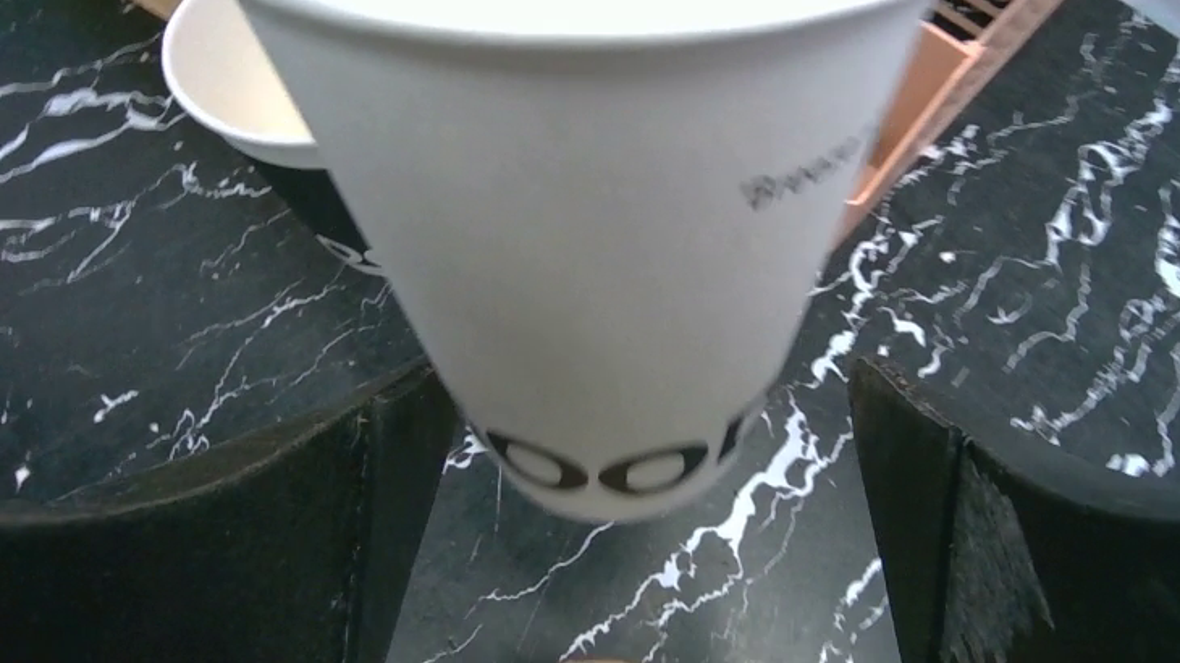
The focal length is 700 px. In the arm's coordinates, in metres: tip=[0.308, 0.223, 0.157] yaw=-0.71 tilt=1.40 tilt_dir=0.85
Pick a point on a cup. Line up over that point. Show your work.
Cup: at (220, 76)
Where the gripper would land: (626, 514)
Offset right in the image ≈ -0.132 m
Offset up in the image ≈ 0.103 m
Image right, in the arm's axes = (cos(yaw), sin(yaw)) = (cos(-0.71), sin(-0.71)) = (0.758, -0.652)
Image up, in the arm's axes = (-sin(yaw), cos(yaw)) = (0.652, 0.758)
Move = offset right × image right + offset up × image up = -0.132 × (0.758, -0.652) + 0.103 × (0.652, 0.758) = (-0.033, 0.164) m
Target = tip + move = (0.308, 0.223) + (-0.033, 0.164) = (0.275, 0.387) m
Length of the move = √((-0.033)² + 0.164²) = 0.167 m
Lined up already (within 0.02 m)? 0.167 ≥ 0.02, so no
